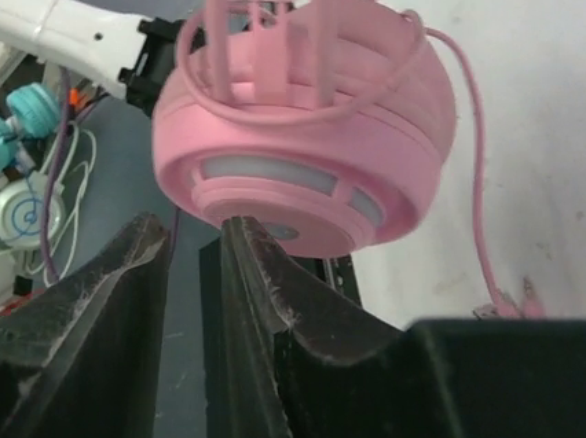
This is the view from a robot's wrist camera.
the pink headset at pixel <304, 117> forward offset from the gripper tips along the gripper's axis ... 3.5 cm.
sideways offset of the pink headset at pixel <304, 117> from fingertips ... Right 3.2 cm.
